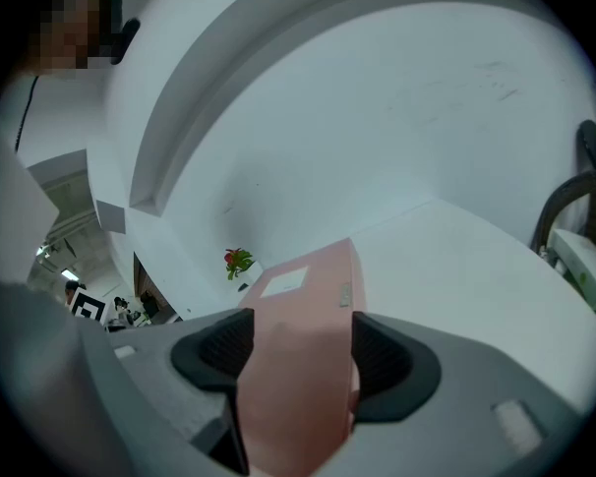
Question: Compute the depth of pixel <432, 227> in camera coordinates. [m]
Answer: 0.285 m.

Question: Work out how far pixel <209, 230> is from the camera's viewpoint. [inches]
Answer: Pixel <209, 230> sits about 25.4 in away.

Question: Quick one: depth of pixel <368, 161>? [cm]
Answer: It's 34.2 cm away.

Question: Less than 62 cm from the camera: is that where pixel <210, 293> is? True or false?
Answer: False.

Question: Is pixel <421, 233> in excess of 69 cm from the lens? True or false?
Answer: False.

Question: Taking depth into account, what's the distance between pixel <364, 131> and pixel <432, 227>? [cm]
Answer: They're about 29.6 cm apart.

